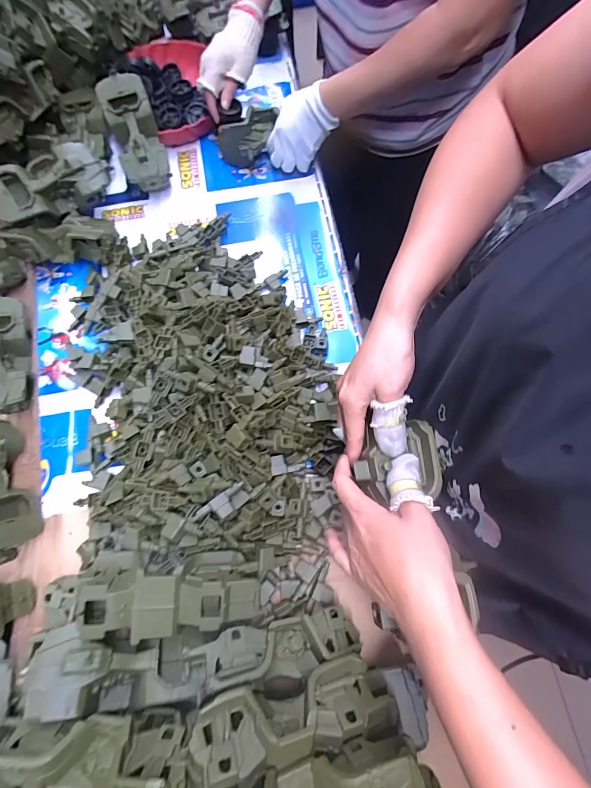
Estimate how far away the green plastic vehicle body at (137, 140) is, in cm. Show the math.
Endpoints: (114, 73), (154, 192)
Actual span ≈ 21.5 cm
Span in pixels = √((154 - 114)² + (192 - 73)²) = 126 px
Focal length ≈ 350 px
Distance = focal length × actual span / span in pixels = 350 × 21.5 / 126 = 59.7 cm
